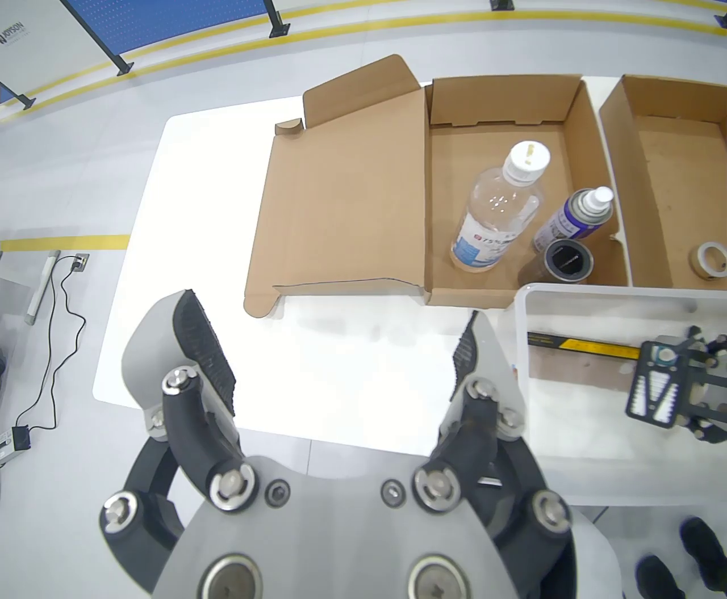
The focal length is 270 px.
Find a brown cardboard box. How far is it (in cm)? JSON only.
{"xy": [500, 102], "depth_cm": 38.3}
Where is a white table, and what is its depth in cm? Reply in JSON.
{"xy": [199, 170], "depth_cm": 51.7}
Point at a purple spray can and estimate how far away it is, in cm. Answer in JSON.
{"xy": [571, 218], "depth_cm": 28.0}
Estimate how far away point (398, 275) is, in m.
0.33
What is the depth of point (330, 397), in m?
0.37
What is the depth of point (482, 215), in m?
0.26
